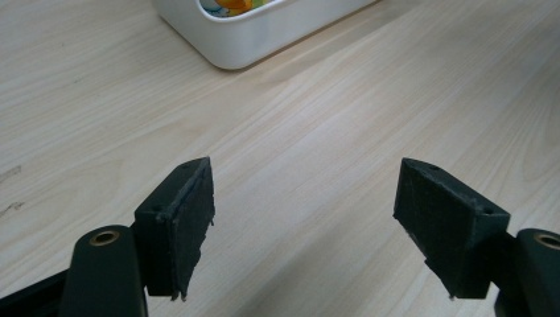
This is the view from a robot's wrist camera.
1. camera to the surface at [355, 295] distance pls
147 millimeters
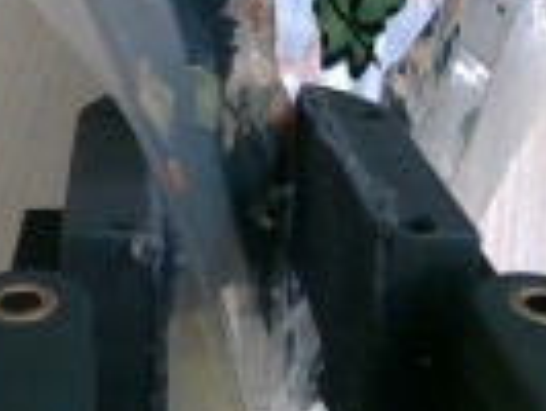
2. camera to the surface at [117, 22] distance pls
80 millimeters
